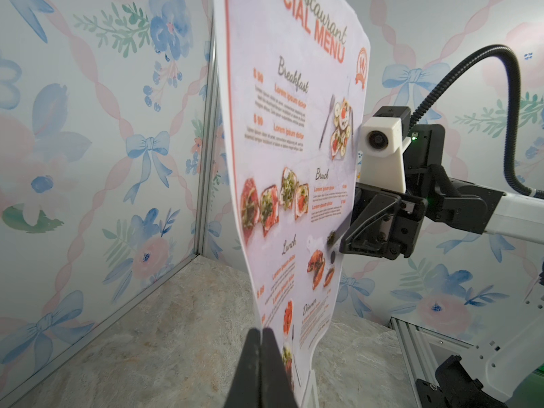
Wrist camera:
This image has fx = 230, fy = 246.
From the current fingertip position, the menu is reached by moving 14 millimeters right, 103 millimeters up and 64 millimeters forward.
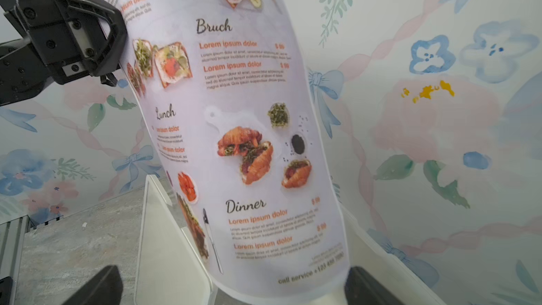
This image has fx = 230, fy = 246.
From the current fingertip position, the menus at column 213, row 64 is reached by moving 18 millimeters left, 65 millimeters up and 90 millimeters forward.
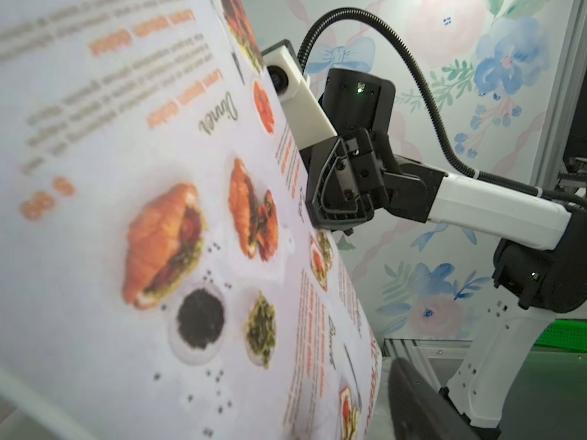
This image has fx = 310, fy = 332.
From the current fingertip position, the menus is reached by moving 27 millimeters left, 62 millimeters up and 1 millimeter forward.
